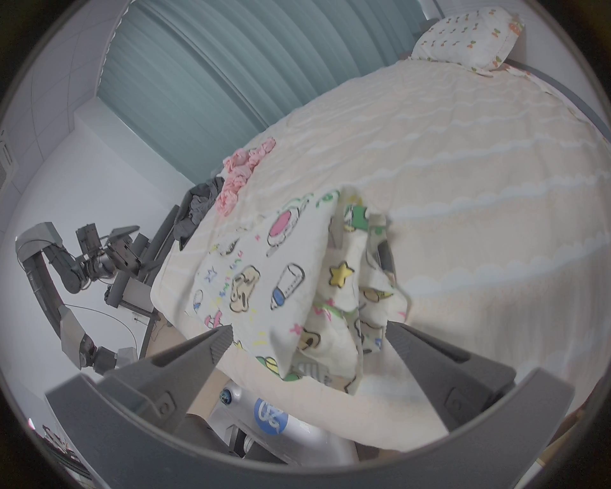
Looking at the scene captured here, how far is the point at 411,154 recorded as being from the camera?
7.30 inches

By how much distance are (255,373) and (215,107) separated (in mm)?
2015

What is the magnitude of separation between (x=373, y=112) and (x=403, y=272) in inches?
15.29

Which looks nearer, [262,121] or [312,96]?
[312,96]

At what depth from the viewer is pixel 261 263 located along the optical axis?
0.491 feet

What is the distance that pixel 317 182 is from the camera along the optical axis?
0.904 feet

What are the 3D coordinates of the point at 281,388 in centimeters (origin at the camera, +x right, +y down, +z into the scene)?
(-2.3, 14.2, 13.0)

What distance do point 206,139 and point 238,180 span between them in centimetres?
164.6

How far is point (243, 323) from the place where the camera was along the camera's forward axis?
5.19 inches

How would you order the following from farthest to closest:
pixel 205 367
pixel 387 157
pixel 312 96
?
1. pixel 312 96
2. pixel 387 157
3. pixel 205 367

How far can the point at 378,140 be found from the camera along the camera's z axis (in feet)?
0.79

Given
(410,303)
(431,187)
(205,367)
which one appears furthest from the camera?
(431,187)

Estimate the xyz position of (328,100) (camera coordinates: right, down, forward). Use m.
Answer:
(0.119, -0.736, 0.666)

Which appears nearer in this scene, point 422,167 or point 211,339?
point 211,339

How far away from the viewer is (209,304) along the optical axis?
7.39 inches

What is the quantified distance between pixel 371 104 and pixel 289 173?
307mm

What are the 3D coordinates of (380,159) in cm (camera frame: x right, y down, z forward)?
(11.2, -12.7, 21.7)

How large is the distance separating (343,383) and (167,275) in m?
0.82

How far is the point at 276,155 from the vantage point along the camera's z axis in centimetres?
51.5

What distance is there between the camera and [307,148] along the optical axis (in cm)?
38.4

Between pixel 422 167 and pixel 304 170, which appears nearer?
pixel 422 167

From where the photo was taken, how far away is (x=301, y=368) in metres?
0.09

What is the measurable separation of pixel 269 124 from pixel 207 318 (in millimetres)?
1750
